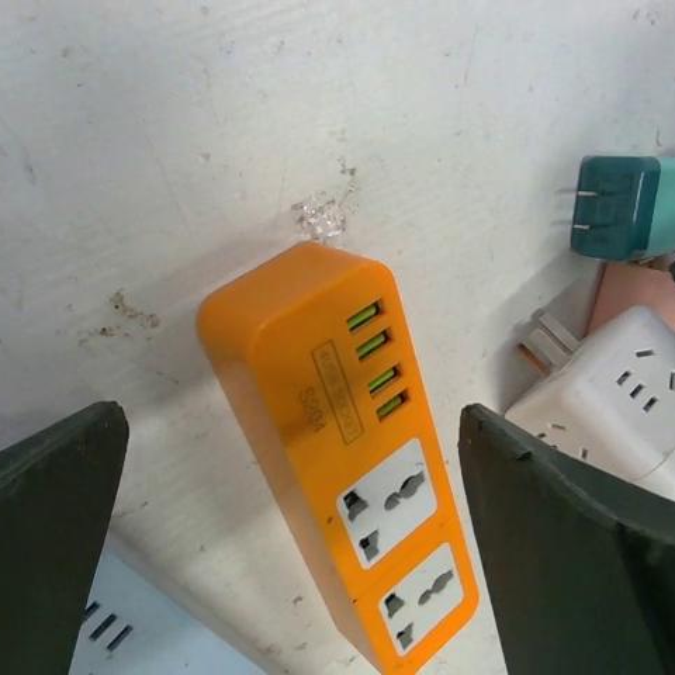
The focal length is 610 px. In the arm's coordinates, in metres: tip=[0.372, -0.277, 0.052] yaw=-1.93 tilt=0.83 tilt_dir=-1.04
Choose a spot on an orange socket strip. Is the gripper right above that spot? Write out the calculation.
Orange socket strip: at (303, 329)
Going straight down, the gripper lands at: (271, 403)
Offset right in the image ~ 0.009 m
Offset up in the image ~ 0.018 m
Image right, in the arm's axes = (cos(yaw), sin(yaw)) = (cos(-1.93), sin(-1.93)) = (-0.352, -0.936)
Image up, in the arm's axes = (-sin(yaw), cos(yaw)) = (0.936, -0.352)
Move = offset right * image right + offset up * image up = 0.009 * (-0.352, -0.936) + 0.018 * (0.936, -0.352) = (0.014, -0.015) m
New position = tip + move = (0.372, -0.277) + (0.014, -0.015) = (0.386, -0.292) m
Length of the move = sqrt(0.014**2 + (-0.015)**2) = 0.021 m
Lined up (within 0.02 m)? 0.021 >= 0.02, so no
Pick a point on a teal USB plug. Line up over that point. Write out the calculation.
Teal USB plug: at (630, 221)
Going straight down, the gripper lands at: (271, 403)
Offset right in the image ~ 0.171 m
Offset up in the image ~ 0.040 m
Image right, in the arm's axes = (cos(yaw), sin(yaw)) = (cos(-1.93), sin(-1.93)) = (-0.352, -0.936)
Image up, in the arm's axes = (-sin(yaw), cos(yaw)) = (0.936, -0.352)
Move = offset right * image right + offset up * image up = 0.171 * (-0.352, -0.936) + 0.040 * (0.936, -0.352) = (-0.023, -0.174) m
New position = tip + move = (0.372, -0.277) + (-0.023, -0.174) = (0.349, -0.451) m
Length of the move = sqrt((-0.023)**2 + (-0.174)**2) = 0.176 m
Already lined up (within 0.02 m)? 0.176 >= 0.02, so no
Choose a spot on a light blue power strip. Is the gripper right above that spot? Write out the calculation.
Light blue power strip: at (145, 639)
Going straight down, the gripper lands at: (271, 403)
Offset right in the image ~ -0.035 m
Offset up in the image ~ -0.060 m
Image right, in the arm's axes = (cos(yaw), sin(yaw)) = (cos(-1.93), sin(-1.93)) = (-0.352, -0.936)
Image up, in the arm's axes = (-sin(yaw), cos(yaw)) = (0.936, -0.352)
Move = offset right * image right + offset up * image up = -0.035 * (-0.352, -0.936) + (-0.060) * (0.936, -0.352) = (-0.044, 0.054) m
New position = tip + move = (0.372, -0.277) + (-0.044, 0.054) = (0.328, -0.223) m
Length of the move = sqrt((-0.044)**2 + 0.054**2) = 0.070 m
Lined up (within 0.02 m)? 0.070 >= 0.02, so no
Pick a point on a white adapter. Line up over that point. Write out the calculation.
White adapter: at (634, 408)
Going straight down, the gripper lands at: (271, 403)
Offset right in the image ~ 0.133 m
Offset up in the image ~ -0.023 m
Image right, in the arm's axes = (cos(yaw), sin(yaw)) = (cos(-1.93), sin(-1.93)) = (-0.352, -0.936)
Image up, in the arm's axes = (-sin(yaw), cos(yaw)) = (0.936, -0.352)
Move = offset right * image right + offset up * image up = 0.133 * (-0.352, -0.936) + (-0.023) * (0.936, -0.352) = (-0.068, -0.116) m
New position = tip + move = (0.372, -0.277) + (-0.068, -0.116) = (0.304, -0.393) m
Length of the move = sqrt((-0.068)**2 + (-0.116)**2) = 0.134 m
Already lined up (within 0.02 m)? 0.134 >= 0.02, so no
